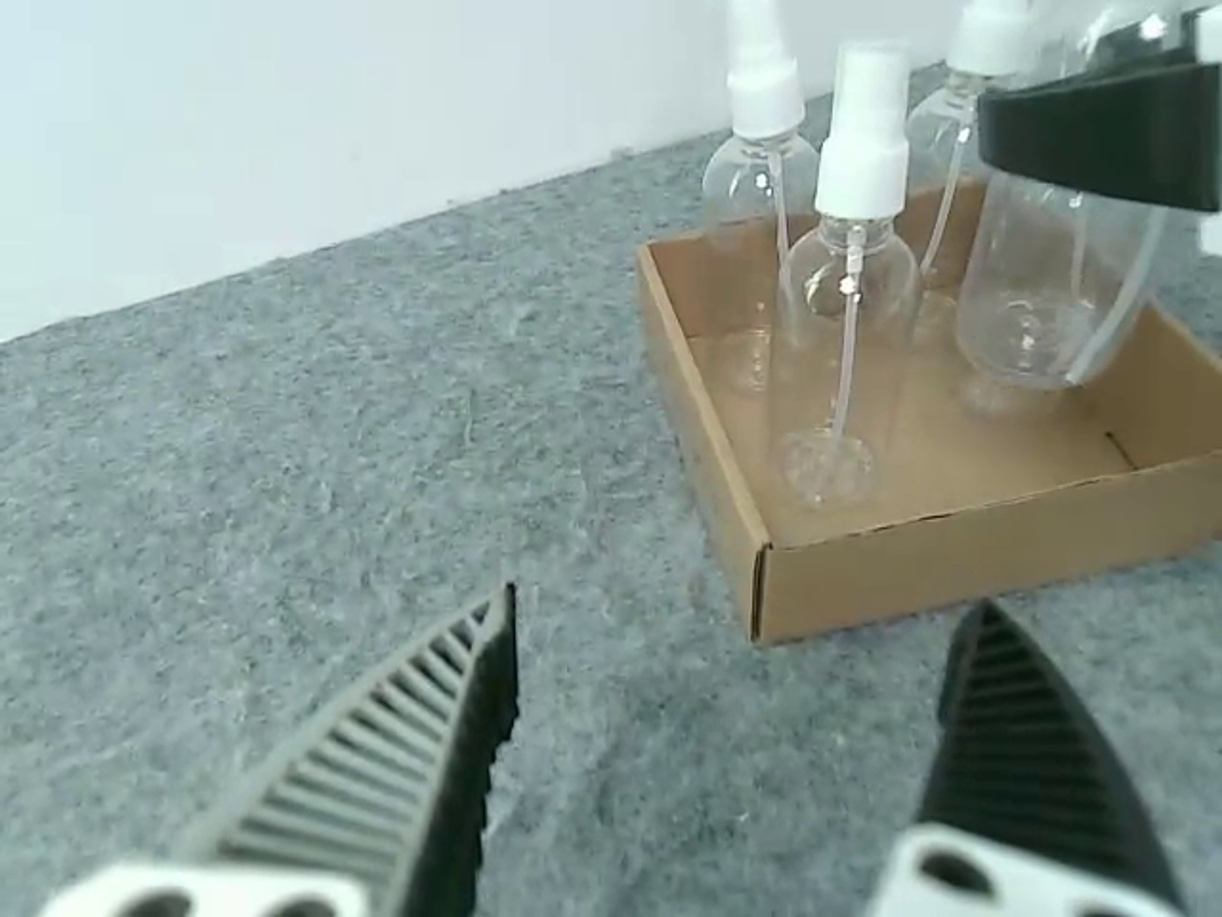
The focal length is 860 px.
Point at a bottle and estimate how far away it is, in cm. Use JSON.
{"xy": [850, 277], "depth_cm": 23.5}
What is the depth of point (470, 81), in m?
0.43
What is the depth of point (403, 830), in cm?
8.2
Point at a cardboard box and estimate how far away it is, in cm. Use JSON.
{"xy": [990, 507], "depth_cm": 23.3}
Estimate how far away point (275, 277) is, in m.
0.44
